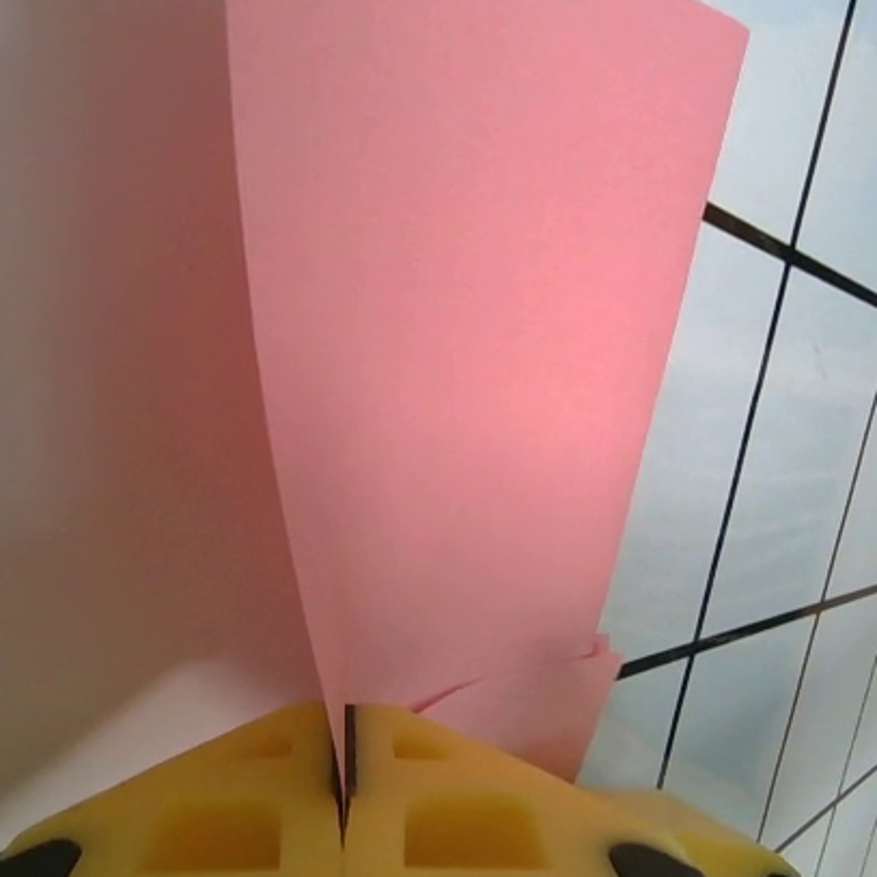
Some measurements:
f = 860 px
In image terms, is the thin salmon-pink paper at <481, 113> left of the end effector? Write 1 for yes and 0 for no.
0
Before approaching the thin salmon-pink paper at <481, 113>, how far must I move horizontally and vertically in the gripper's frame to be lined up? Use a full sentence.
To line the gripper up with the thin salmon-pink paper at <481, 113> in its own frame, it should move 19 mm right and 60 mm up.
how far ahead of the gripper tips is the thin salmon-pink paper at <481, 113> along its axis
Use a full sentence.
The thin salmon-pink paper at <481, 113> lies ahead of the gripper tips, along the gripper axis, by 54 mm.
